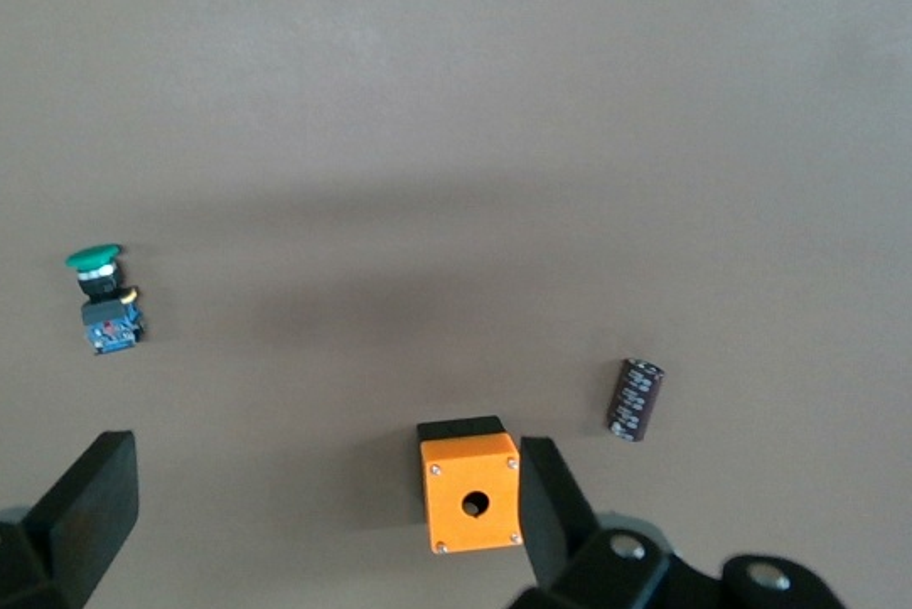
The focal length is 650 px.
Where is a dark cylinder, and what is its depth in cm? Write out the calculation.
Position in the image: (638, 398)
Opposite edges: (619, 438), (645, 361)
Size in pixels = sqrt((645 - 619)**2 + (438 - 361)**2) = 81 px
True size ~ 6.8 cm
Distance = focal length * true size / size in pixels = 650 * 6.8 / 81 = 54.6 cm
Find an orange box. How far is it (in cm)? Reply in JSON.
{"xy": [472, 496], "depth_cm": 51.3}
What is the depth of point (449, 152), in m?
0.513
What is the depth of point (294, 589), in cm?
57.0
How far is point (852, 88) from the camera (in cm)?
52.3
